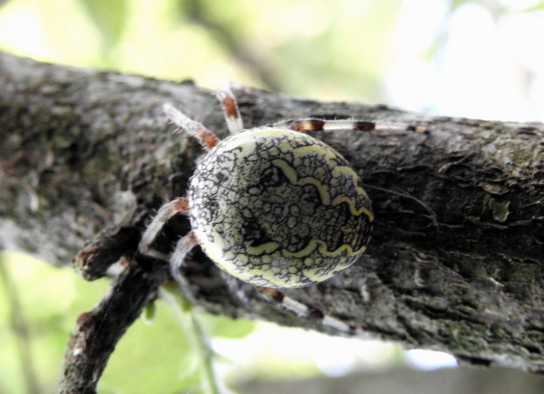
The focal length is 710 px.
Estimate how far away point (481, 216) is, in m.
0.05
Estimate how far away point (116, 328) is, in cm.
5.4
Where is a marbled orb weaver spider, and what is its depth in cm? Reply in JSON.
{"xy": [271, 205], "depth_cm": 5.3}
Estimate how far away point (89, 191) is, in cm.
6.0
